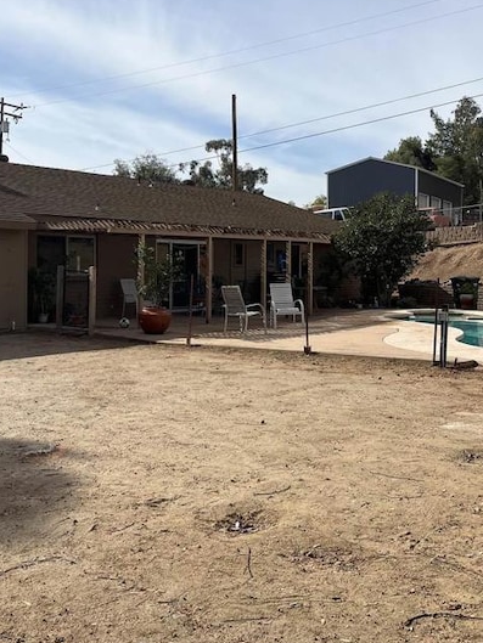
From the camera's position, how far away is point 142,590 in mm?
3269

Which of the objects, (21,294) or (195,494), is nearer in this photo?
(195,494)

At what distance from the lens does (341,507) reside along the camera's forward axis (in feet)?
14.3

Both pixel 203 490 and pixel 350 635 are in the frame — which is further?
pixel 203 490

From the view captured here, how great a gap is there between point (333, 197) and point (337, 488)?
41687 mm

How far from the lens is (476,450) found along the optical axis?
5.74 meters

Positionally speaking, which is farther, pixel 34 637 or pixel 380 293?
pixel 380 293

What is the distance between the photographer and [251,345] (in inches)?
478

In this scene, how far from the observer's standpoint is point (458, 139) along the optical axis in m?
51.7

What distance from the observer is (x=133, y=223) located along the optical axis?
54.1 ft

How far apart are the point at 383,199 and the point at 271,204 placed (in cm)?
598

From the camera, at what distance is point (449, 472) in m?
5.10

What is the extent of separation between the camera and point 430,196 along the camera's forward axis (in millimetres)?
42424

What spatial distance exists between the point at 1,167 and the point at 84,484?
51.0 ft

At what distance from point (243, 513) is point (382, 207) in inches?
658

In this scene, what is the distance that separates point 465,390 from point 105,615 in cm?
646

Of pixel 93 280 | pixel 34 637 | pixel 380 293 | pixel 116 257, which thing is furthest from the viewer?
pixel 380 293

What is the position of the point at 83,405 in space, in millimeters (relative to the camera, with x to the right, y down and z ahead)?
(-1641, 862, 7349)

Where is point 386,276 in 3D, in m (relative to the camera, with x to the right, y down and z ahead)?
(4.13, -1.31, 20.49)

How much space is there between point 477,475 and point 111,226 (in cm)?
1168

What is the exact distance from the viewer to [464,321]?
18.0 m

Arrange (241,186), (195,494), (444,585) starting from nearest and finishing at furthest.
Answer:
(444,585)
(195,494)
(241,186)

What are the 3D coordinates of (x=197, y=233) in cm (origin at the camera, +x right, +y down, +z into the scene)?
(-103, -206, 1647)
